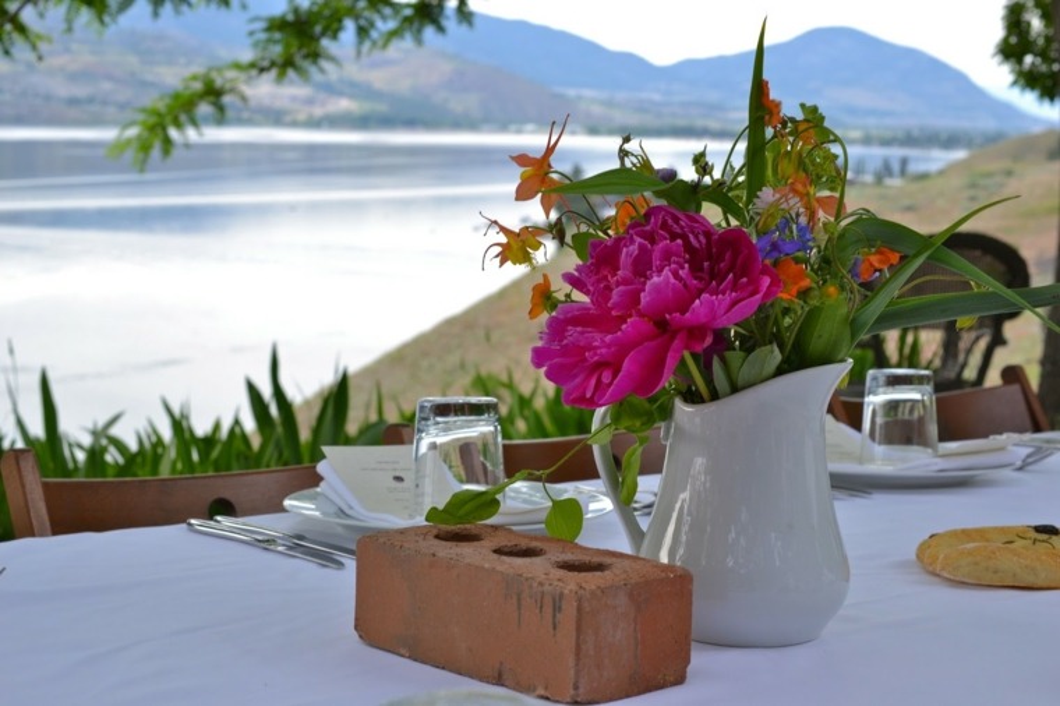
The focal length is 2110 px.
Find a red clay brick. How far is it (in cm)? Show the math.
Pixel: (525, 611)
Edges: (357, 581), (689, 639)
Size in the image = sqrt((689 - 357)**2 + (639 - 581)**2) = 337 px
Real size ~ 19.2 cm
Depth = focal length * real size / size in the image = 2110 * 19.2 / 337 = 120.2 cm
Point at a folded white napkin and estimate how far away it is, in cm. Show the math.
Pixel: (509, 512)
Edges: (320, 490), (585, 507)
Size in the image = sqrt((585 - 320)**2 + (507 - 490)**2) = 266 px
Real size ~ 20.0 cm
Depth = focal length * real size / size in the image = 2110 * 20.0 / 266 = 158.6 cm
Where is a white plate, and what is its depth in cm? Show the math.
Pixel: (526, 491)
Edges: (286, 508), (610, 502)
Size in the image = sqrt((610 - 286)**2 + (508 - 502)**2) = 324 px
Real size ~ 24.6 cm
Depth = focal length * real size / size in the image = 2110 * 24.6 / 324 = 160.2 cm
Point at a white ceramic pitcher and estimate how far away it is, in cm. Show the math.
Pixel: (749, 512)
Edges: (741, 392), (758, 646)
Size in the image = sqrt((758 - 741)**2 + (646 - 392)**2) = 255 px
Real size ~ 15.3 cm
Depth = focal length * real size / size in the image = 2110 * 15.3 / 255 = 126.6 cm
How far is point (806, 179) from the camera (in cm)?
124.6
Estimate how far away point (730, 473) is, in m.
1.271
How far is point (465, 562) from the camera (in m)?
1.216
